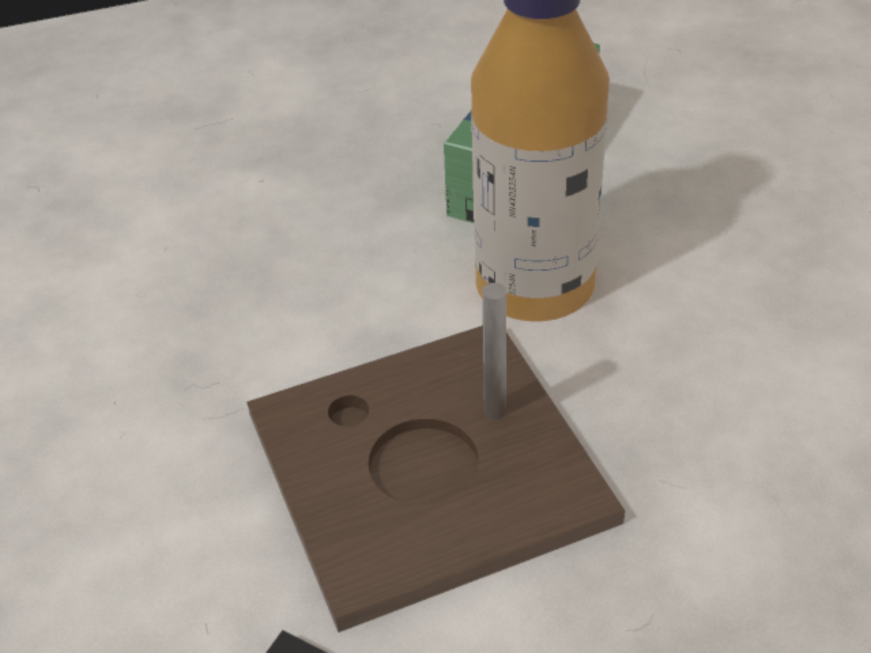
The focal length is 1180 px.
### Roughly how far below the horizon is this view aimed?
44 degrees

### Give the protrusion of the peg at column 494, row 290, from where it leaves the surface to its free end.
7 centimeters

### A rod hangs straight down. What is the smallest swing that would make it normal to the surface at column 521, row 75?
64 degrees

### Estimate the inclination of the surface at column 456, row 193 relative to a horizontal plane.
90 degrees

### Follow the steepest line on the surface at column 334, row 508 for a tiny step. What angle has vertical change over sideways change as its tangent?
0 degrees

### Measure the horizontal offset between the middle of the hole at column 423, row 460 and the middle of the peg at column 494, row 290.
4 centimeters

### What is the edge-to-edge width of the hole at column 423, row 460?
4 centimeters

